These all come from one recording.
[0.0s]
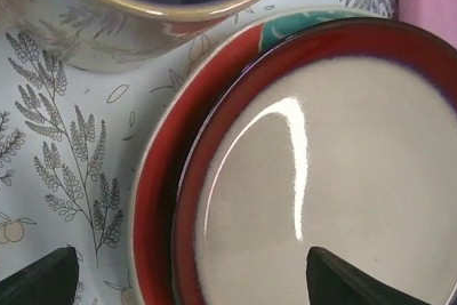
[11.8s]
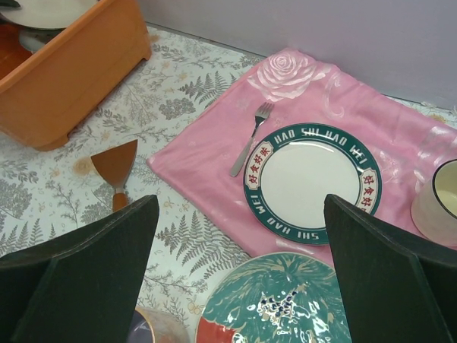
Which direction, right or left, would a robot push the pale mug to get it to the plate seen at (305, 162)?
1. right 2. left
2. left
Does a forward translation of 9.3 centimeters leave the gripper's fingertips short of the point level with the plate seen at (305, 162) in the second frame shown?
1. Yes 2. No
1. Yes
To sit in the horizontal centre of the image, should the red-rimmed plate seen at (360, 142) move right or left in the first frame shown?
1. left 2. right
1. left
